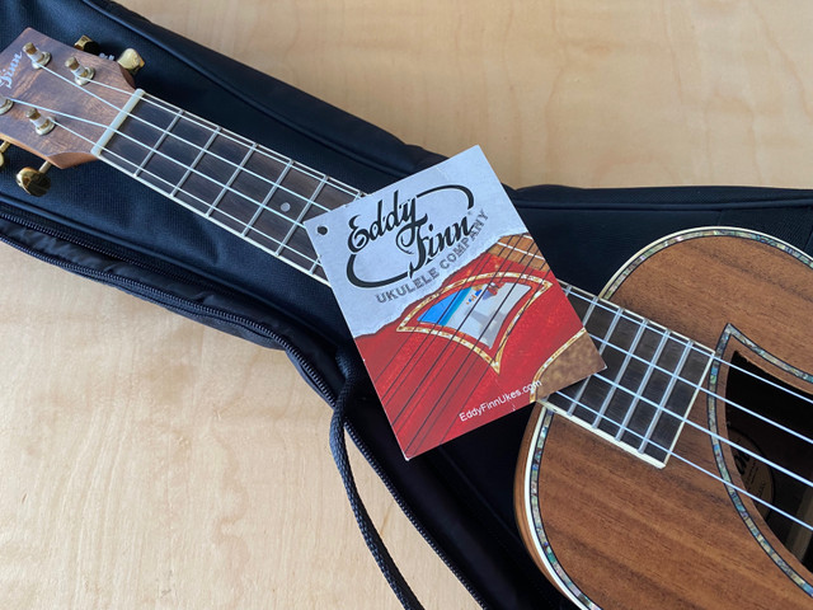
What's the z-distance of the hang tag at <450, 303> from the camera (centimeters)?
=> 36.9
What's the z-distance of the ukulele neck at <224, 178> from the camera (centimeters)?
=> 39.7
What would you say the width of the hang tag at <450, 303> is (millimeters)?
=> 83
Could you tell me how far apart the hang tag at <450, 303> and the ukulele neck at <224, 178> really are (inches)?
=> 4.5
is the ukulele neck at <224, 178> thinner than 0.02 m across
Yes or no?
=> no
